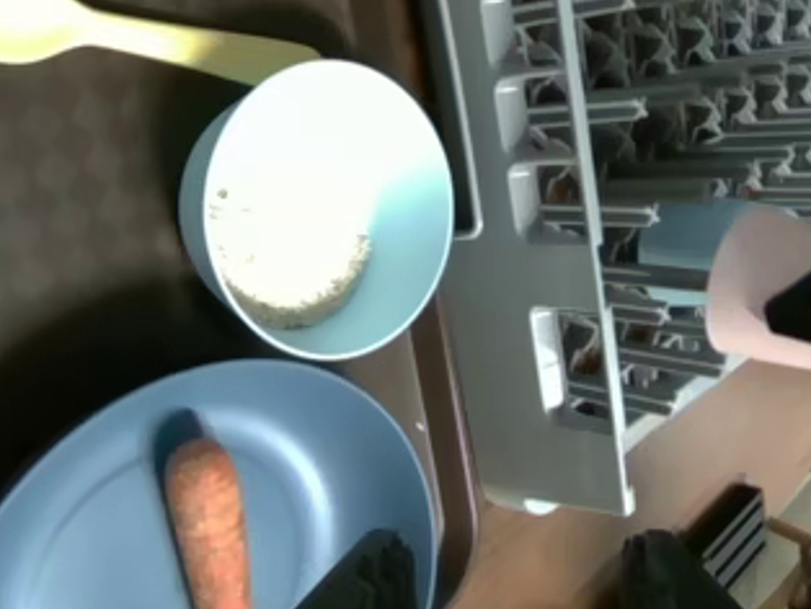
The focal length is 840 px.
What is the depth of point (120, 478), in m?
0.321
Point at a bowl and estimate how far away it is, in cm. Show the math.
Location: (326, 143)
Opposite edges: (227, 307), (422, 111)
Size in pixels = sqrt((422 - 227)^2 + (307 - 111)^2) = 276 px
True size ≈ 11.6 cm
Distance = focal length * true size / size in pixels = 840 * 11.6 / 276 = 35.3 cm
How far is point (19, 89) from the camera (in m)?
0.290
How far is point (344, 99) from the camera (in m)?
0.352
